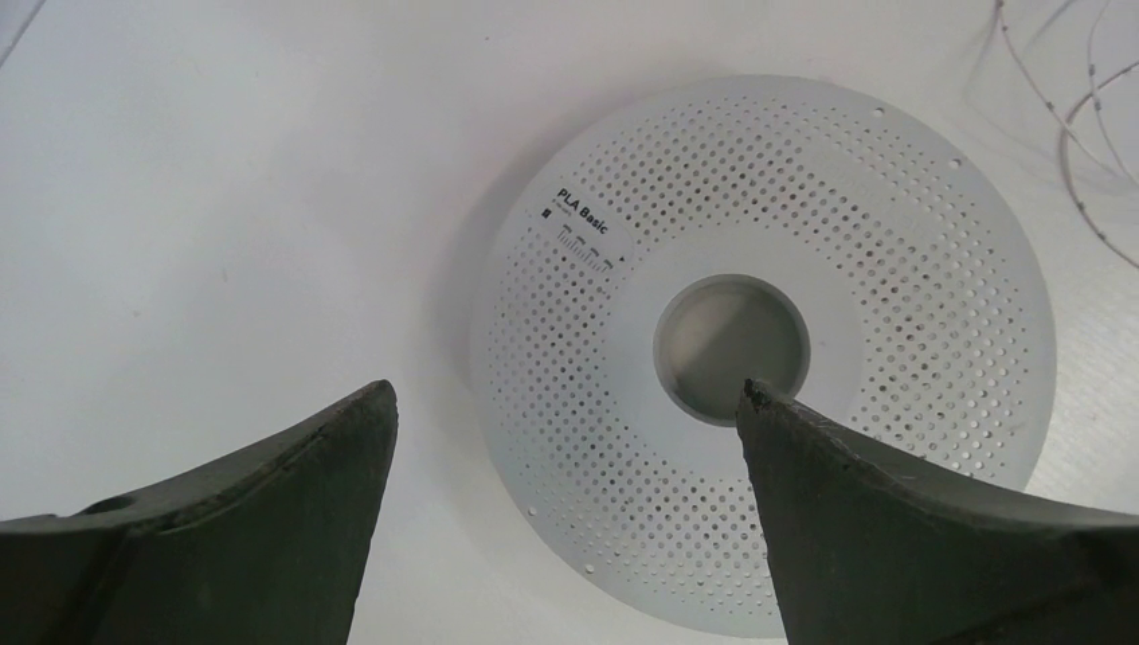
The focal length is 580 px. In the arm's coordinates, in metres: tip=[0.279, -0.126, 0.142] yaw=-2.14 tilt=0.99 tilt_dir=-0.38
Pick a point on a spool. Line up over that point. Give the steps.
Spool: pixel (760, 234)
Spot straight below the gripper: (616, 386)
Offset right in the image: about 0.052 m
Offset up in the image: about 0.054 m
Image right, in the arm's axes = (cos(yaw), sin(yaw)) = (cos(-2.14), sin(-2.14)) = (-0.539, -0.842)
Image up, in the arm's axes = (-sin(yaw), cos(yaw)) = (0.842, -0.539)
Move = offset right * image right + offset up * image up = 0.052 * (-0.539, -0.842) + 0.054 * (0.842, -0.539) = (0.017, -0.073) m
Target = tip + move = (0.279, -0.126) + (0.017, -0.073) = (0.296, -0.199) m
Distance to move = sqrt(0.017^2 + (-0.073)^2) = 0.075 m
Lined up before moving (within 0.02 m)? 0.075 >= 0.02, so no
